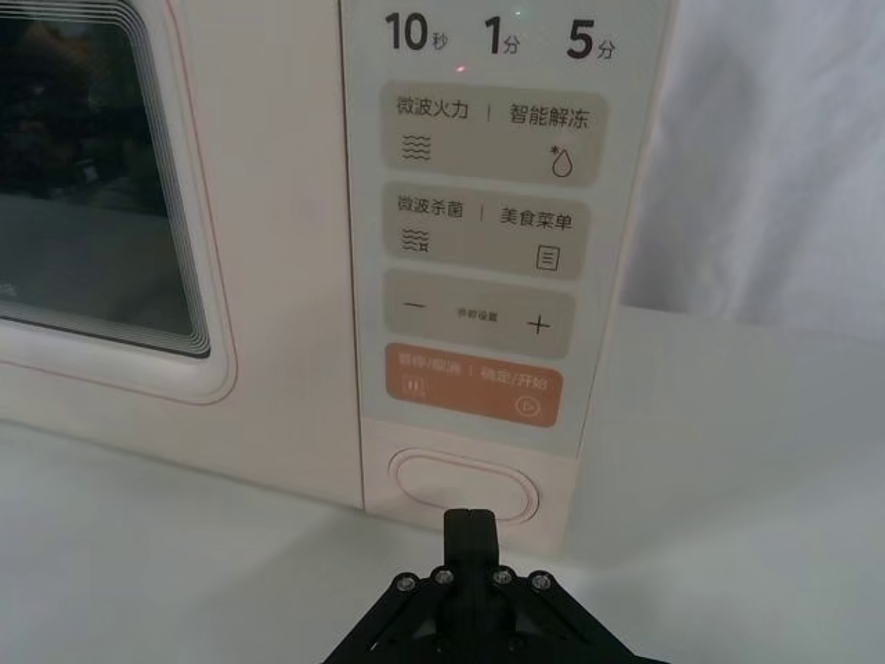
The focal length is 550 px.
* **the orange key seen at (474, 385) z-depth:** 0.180 m
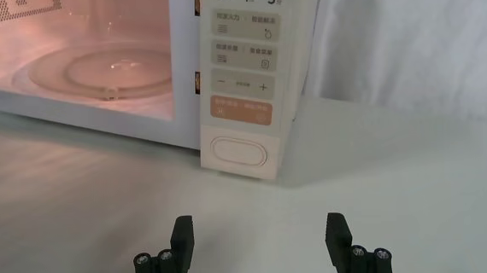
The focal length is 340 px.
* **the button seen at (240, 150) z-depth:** 0.334 m
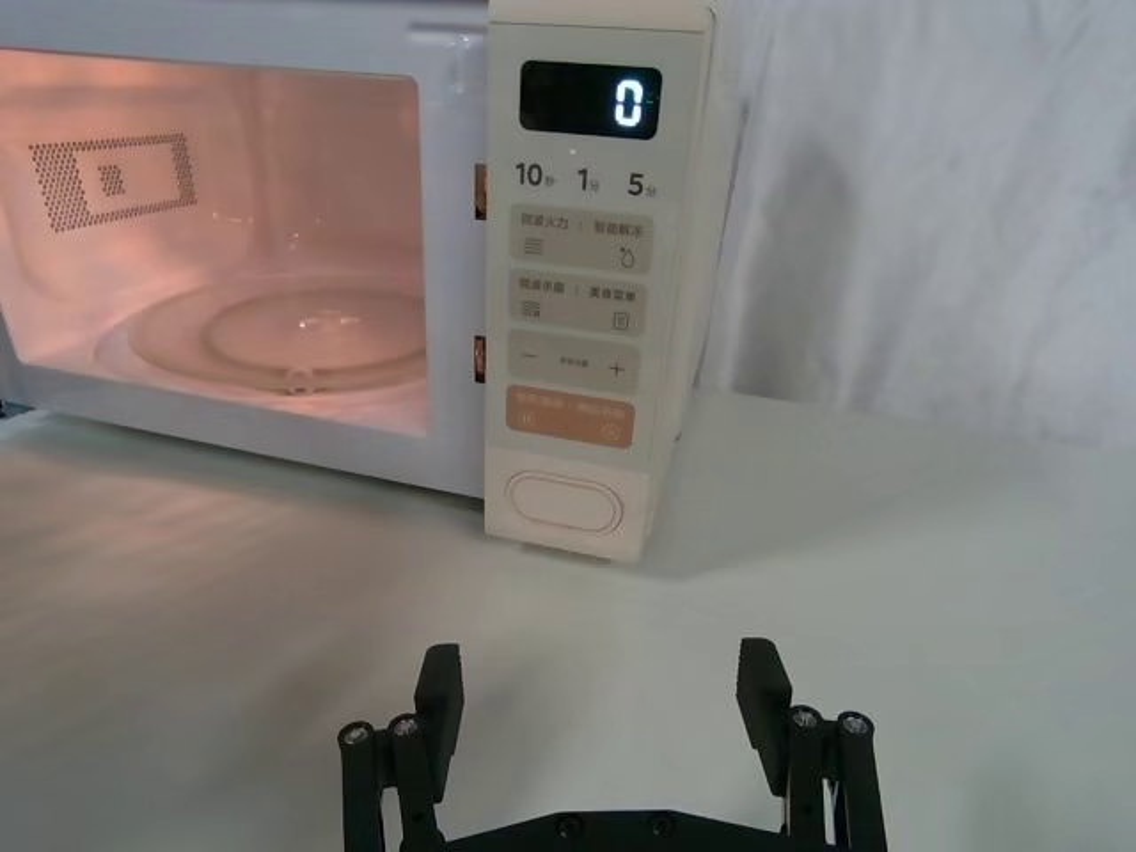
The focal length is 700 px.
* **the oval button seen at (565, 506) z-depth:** 0.337 m
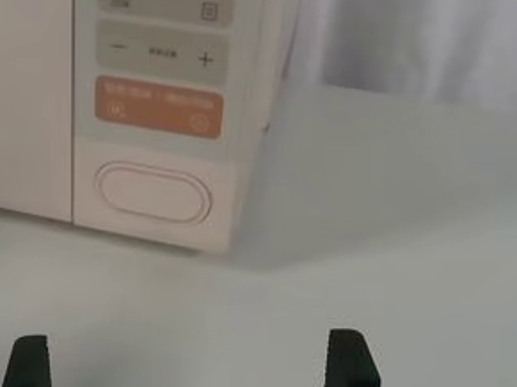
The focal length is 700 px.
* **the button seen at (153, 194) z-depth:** 0.337 m
